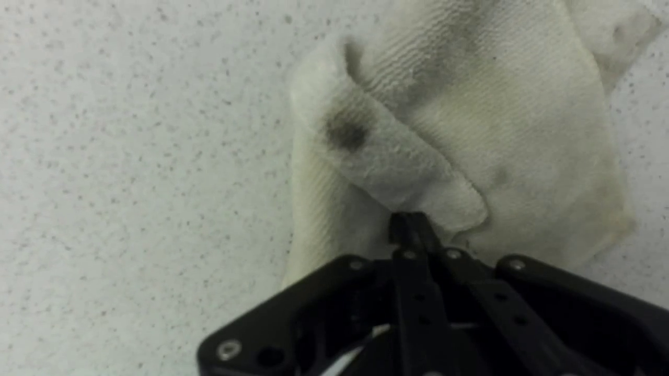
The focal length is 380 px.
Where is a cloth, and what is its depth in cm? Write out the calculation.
Pixel: (449, 108)
Edges: (293, 142), (613, 142)
Size in pixels = 613 - 293 = 320 px
Actual size ~ 14.1 cm
Depth = focal length * actual size / size in pixels = 380 * 14.1 / 320 = 16.7 cm
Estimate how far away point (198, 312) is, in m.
0.193
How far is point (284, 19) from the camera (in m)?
0.153
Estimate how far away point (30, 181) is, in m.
0.169
